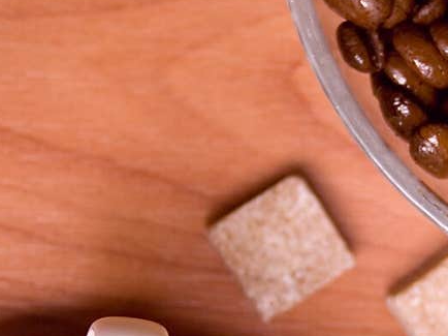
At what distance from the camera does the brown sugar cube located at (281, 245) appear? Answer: 30.2 centimetres.
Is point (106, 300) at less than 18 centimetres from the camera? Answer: No.
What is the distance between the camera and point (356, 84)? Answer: 28.8 centimetres.
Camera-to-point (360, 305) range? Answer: 31.1 centimetres.
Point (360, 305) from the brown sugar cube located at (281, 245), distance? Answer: 1.8 centimetres.
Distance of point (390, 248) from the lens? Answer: 31.2 centimetres.
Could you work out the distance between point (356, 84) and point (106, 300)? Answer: 5.5 centimetres.
